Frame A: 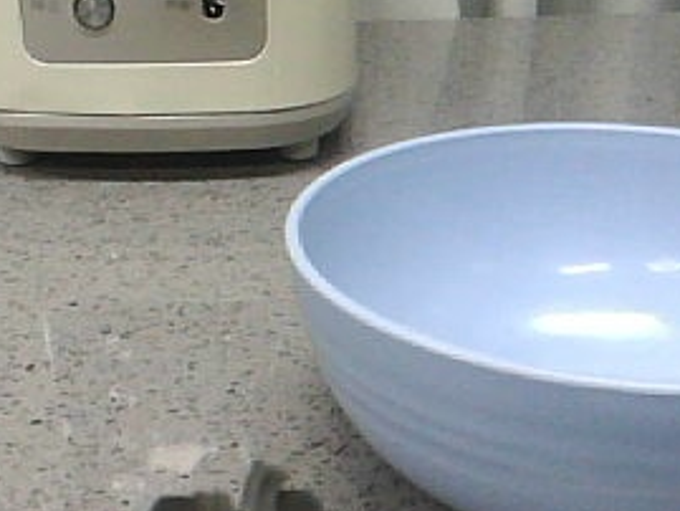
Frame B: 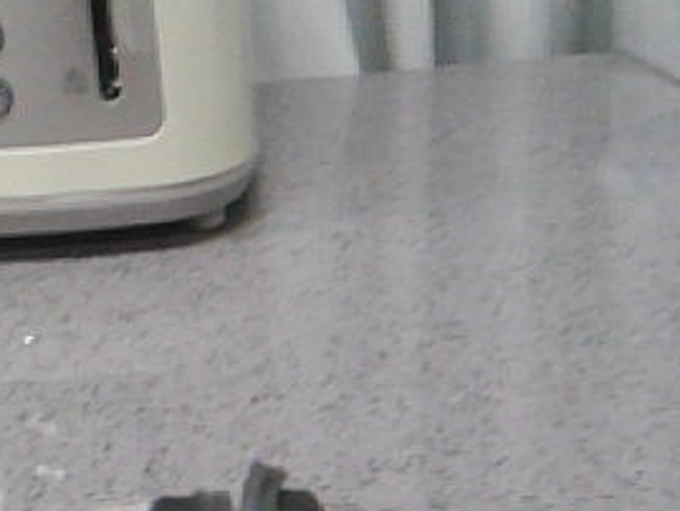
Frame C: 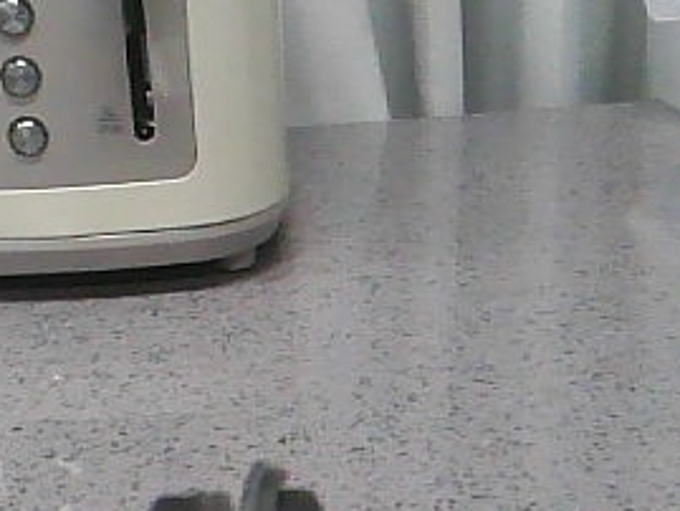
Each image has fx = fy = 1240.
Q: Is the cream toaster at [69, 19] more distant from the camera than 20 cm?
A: yep
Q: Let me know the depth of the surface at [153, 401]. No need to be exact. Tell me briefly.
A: 37 cm, roughly.
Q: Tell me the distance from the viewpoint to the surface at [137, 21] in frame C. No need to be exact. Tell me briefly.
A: 41 cm or so.
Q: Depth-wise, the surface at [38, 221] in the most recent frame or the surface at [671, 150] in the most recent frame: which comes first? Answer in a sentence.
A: The surface at [38, 221] in the most recent frame is the nearer one.
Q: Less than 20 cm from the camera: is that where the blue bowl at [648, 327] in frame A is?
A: nope
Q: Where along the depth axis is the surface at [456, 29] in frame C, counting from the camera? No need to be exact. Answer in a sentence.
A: I'd estimate 70 cm.
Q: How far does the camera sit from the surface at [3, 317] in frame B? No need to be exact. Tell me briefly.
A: 40 cm.
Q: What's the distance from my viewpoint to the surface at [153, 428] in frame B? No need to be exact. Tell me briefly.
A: Close to 33 cm.
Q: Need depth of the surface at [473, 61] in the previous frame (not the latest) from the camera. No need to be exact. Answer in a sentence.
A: That's 73 cm.
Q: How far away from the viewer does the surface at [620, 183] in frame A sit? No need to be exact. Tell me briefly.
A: 31 cm from the camera.
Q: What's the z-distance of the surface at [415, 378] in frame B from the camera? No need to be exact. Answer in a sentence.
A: That's 35 cm.
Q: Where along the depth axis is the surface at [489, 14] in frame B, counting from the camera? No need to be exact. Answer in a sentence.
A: The surface at [489, 14] in frame B sits about 71 cm away.
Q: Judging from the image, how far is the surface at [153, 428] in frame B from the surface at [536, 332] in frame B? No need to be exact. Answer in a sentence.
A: It's about 12 cm.
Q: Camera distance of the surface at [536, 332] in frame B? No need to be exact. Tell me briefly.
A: 37 cm or so.
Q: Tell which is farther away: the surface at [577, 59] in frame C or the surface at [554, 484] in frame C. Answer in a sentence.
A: I think the surface at [577, 59] in frame C.
